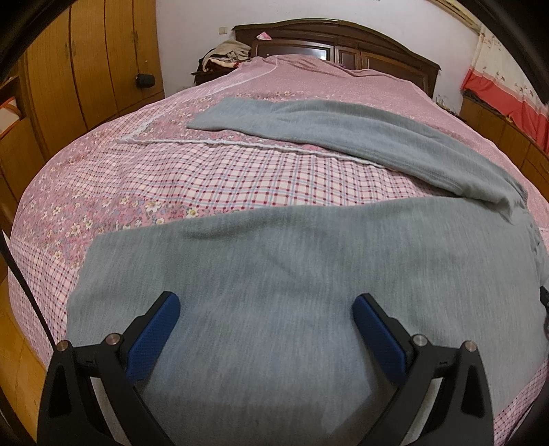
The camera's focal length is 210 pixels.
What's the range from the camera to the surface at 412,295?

~82 mm

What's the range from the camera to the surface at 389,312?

~81 mm

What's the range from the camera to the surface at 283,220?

~116 mm

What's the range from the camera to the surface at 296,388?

~63 mm

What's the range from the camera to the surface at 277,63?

~1125 mm

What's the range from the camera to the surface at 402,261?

~95 mm

